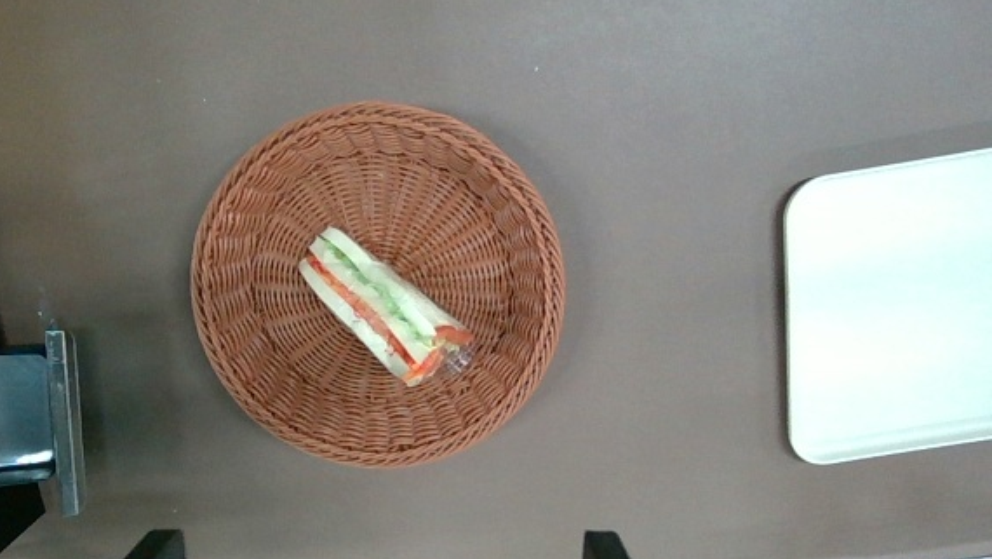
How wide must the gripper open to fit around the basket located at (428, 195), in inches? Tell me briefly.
I'd say 11.5 inches.
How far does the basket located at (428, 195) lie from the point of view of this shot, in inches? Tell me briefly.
Roughly 21.6 inches.
